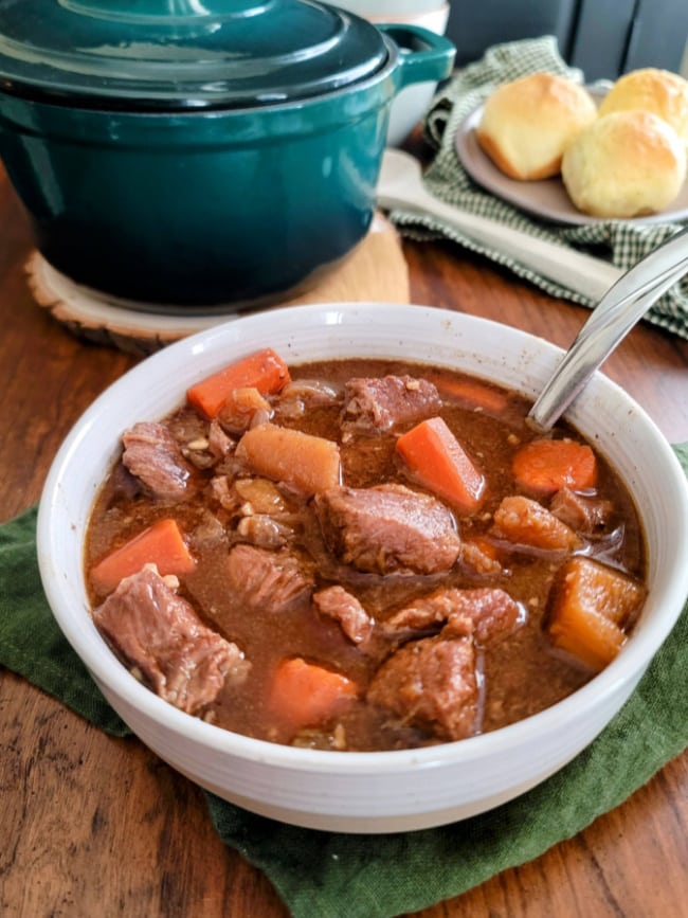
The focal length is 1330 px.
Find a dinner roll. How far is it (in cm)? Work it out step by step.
Position in the image: (533, 124)
Edge pixels: (490, 158), (581, 86)
Span in the image = sqrt((581 - 490)^2 + (158 - 86)^2) = 116 px
Real span ≈ 6.5 cm
Depth = focal length * real span / span in the image = 1330 * 6.5 / 116 = 74.5 cm
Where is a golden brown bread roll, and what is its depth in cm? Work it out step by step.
Position in the image: (625, 165)
Edge pixels: (563, 181), (684, 149)
Span in the image = sqrt((684 - 563)^2 + (181 - 149)^2) = 125 px
Real span ≈ 6.5 cm
Depth = focal length * real span / span in the image = 1330 * 6.5 / 125 = 69.2 cm
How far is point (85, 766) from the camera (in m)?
0.462
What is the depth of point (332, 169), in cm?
59.7
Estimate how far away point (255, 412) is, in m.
0.525
